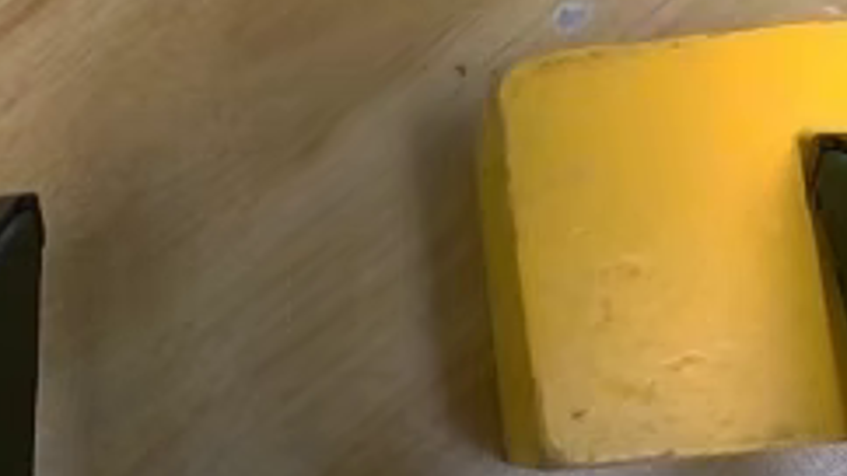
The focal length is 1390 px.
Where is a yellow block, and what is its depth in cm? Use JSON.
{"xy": [680, 246], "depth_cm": 12.6}
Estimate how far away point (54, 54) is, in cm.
18.3
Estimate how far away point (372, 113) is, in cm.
17.7
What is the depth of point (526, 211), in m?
0.13
